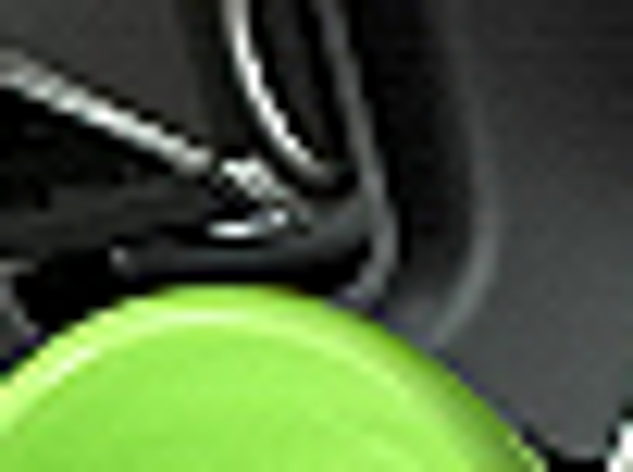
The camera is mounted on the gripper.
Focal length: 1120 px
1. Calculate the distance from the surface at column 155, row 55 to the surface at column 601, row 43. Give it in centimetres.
16 centimetres
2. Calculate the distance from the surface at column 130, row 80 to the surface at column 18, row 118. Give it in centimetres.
4 centimetres
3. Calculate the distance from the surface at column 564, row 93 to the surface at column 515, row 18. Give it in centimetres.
3 centimetres
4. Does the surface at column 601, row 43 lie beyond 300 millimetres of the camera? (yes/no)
yes
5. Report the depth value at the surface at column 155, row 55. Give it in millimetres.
382 millimetres
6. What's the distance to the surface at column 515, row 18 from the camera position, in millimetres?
425 millimetres
